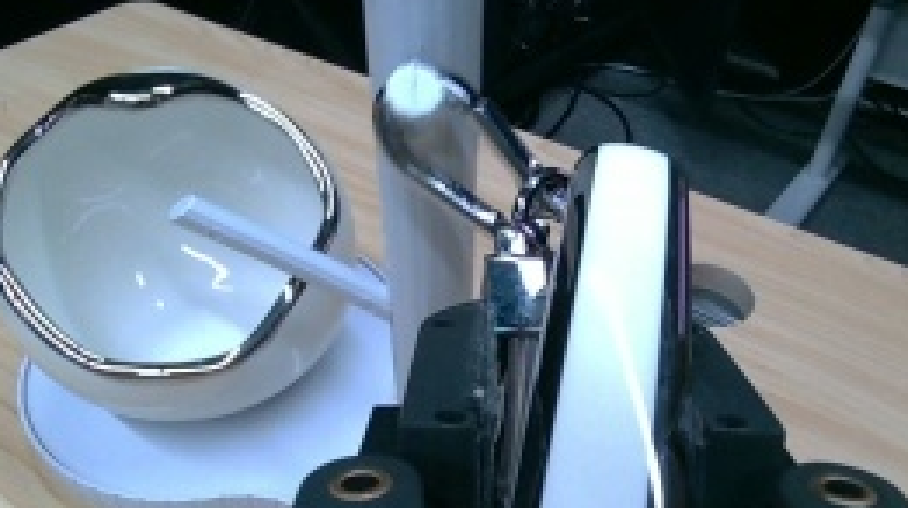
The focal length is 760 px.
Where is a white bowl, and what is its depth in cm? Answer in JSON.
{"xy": [158, 318], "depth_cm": 32.3}
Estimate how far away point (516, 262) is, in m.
0.116
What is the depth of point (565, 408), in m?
0.079
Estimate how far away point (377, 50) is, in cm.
13.5
